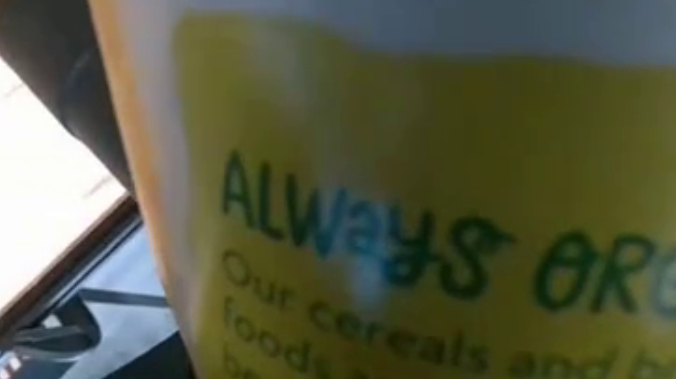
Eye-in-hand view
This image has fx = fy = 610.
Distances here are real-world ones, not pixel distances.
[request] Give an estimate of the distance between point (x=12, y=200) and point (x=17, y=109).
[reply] 8.3 centimeters
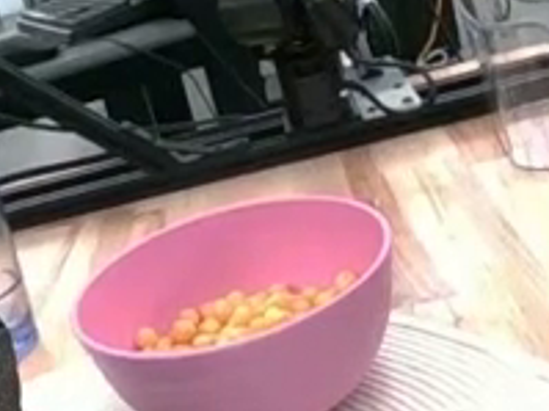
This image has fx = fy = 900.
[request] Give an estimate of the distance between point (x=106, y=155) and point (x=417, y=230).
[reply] 38.8 centimeters
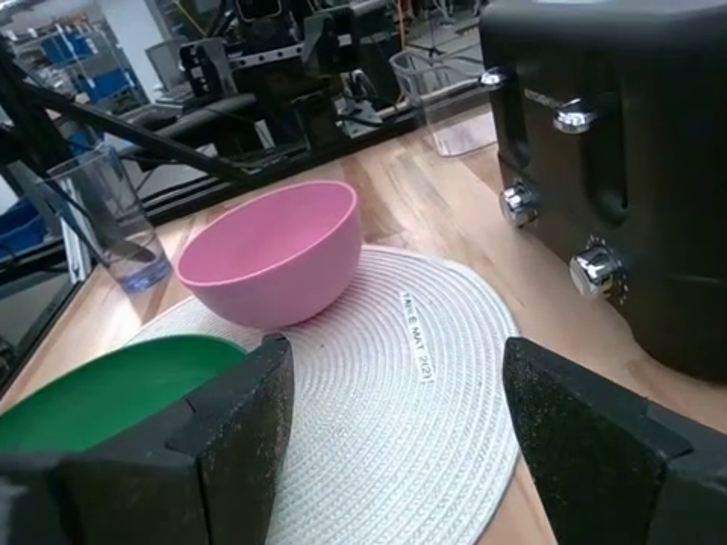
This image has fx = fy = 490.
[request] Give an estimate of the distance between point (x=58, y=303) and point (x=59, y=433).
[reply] 31.8 centimeters
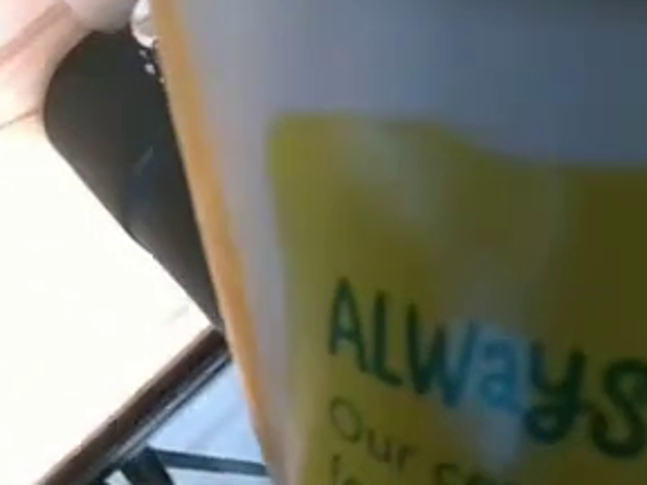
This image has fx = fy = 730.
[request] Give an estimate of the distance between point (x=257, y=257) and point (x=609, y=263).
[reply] 3.1 centimeters
